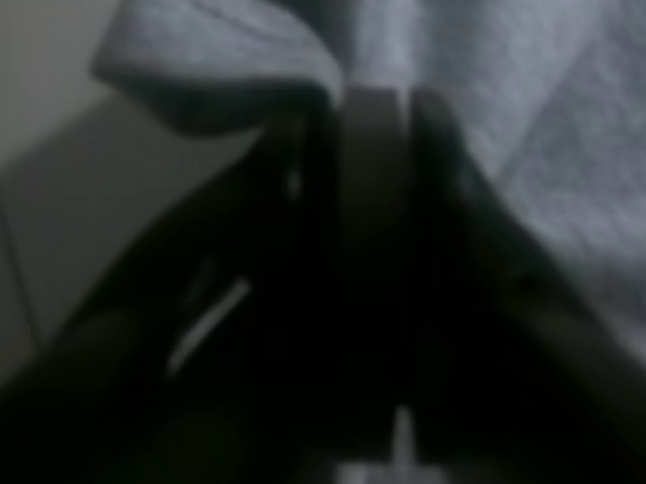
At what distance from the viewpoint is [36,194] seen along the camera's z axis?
16.7 cm

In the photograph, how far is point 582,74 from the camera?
18.3 cm

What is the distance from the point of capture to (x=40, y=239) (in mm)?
166

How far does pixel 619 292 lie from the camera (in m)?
0.18

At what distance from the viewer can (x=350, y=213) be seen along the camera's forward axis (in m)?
0.10

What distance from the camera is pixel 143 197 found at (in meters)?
0.17

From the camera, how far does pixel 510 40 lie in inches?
6.45

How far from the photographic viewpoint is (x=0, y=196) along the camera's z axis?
16.6 centimetres
